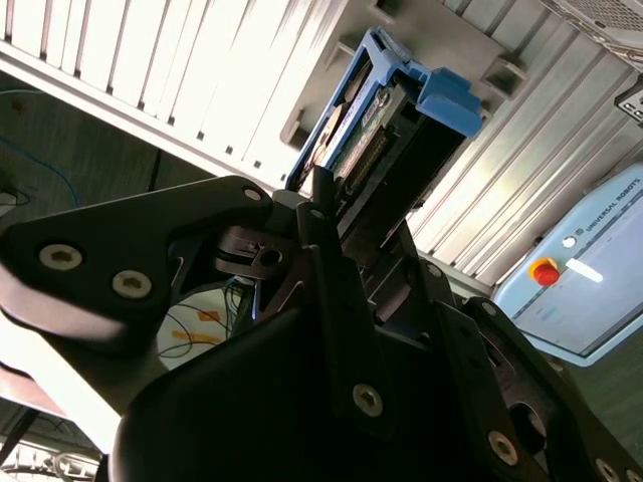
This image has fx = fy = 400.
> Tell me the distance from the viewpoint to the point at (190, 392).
~6.1 cm
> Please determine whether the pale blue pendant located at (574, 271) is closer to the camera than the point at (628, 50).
nope
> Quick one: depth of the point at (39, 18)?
~44.5 cm
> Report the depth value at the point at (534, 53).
~43.0 cm
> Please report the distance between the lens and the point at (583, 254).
~52.2 cm
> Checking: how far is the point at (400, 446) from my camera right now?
~6.8 cm
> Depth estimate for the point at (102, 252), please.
~7.6 cm
